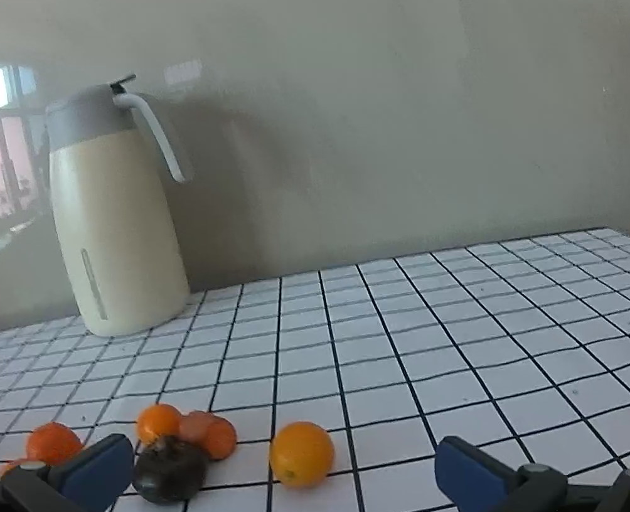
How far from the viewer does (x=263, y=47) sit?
1.765 feet

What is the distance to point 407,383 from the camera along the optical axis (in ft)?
1.010

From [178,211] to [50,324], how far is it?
0.232 metres

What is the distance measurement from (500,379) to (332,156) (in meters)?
0.364

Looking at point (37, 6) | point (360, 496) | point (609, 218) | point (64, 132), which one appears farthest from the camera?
point (609, 218)

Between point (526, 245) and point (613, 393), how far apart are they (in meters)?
0.325

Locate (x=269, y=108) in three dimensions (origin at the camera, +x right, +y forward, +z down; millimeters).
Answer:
(-53, 557, -183)

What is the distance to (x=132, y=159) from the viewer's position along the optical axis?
45.6 centimetres

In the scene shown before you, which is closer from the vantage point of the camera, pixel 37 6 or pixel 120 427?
pixel 120 427

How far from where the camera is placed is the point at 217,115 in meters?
0.556

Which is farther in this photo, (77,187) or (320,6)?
(320,6)

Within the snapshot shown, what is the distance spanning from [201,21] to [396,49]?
0.242 meters

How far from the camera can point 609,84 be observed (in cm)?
55.3

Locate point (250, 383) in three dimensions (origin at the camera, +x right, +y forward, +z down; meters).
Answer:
(-0.049, 0.340, 0.095)

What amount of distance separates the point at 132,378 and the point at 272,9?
1.492ft

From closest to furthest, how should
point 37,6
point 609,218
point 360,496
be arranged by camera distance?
1. point 360,496
2. point 37,6
3. point 609,218

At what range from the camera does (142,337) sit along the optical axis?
1.512ft

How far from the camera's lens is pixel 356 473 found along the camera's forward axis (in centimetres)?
22.9

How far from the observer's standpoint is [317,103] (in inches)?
21.93

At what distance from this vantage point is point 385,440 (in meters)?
0.253

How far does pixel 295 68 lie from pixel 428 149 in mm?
192

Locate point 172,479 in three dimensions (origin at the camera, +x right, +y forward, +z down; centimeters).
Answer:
(-7.4, 21.7, 11.5)

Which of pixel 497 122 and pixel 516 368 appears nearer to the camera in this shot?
pixel 516 368
